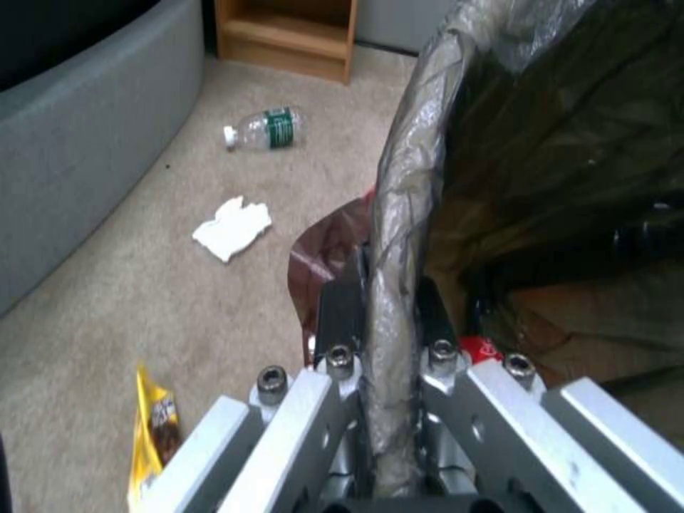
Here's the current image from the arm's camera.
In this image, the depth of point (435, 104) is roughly one hundred thirteen millimetres.
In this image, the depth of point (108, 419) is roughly three hundred ninety-seven millimetres.
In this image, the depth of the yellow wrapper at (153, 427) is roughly three hundred eighty-one millimetres.
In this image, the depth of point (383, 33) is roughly one thousand two hundred eighty-three millimetres.
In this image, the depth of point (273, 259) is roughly five hundred eighty-six millimetres.
